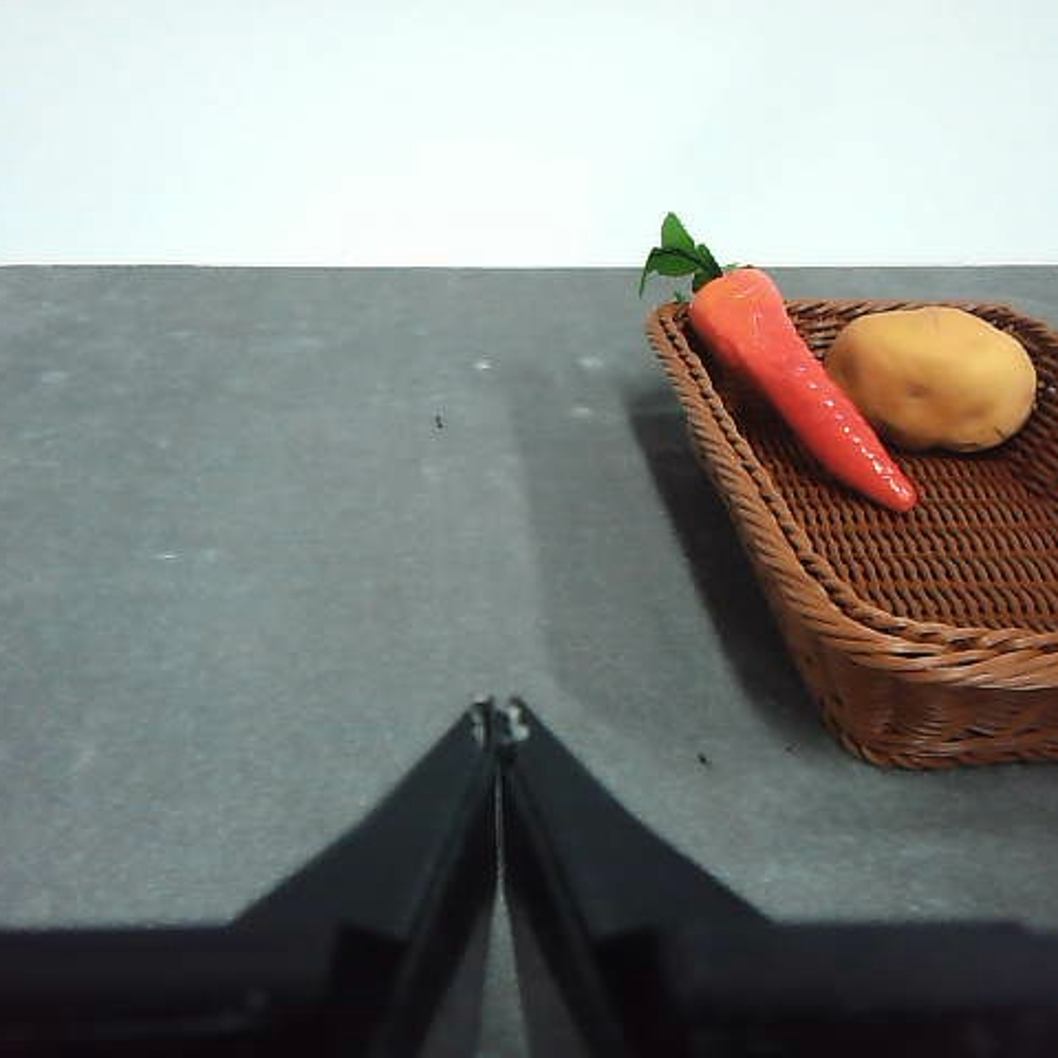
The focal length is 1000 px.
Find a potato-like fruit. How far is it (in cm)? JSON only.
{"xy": [940, 380], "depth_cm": 43.8}
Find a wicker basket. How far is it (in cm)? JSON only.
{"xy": [951, 644], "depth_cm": 25.5}
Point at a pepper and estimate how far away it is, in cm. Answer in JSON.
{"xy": [739, 318], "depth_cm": 45.2}
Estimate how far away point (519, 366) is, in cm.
57.4
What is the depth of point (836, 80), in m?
0.694
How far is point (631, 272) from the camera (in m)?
0.740
